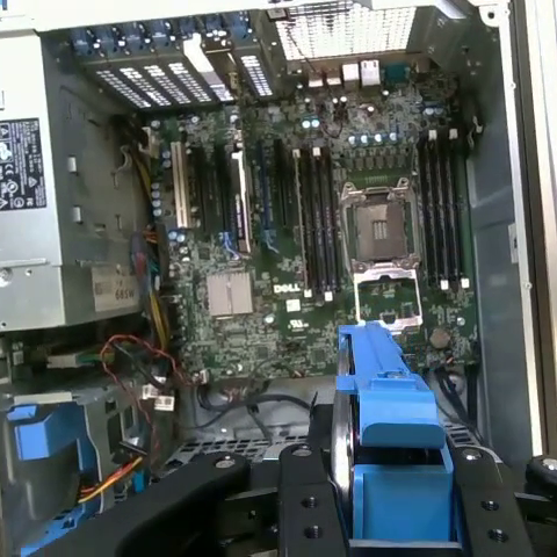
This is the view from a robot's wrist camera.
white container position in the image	No white container visible
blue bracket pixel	(x=390, y=441)
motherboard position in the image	(x=315, y=243)
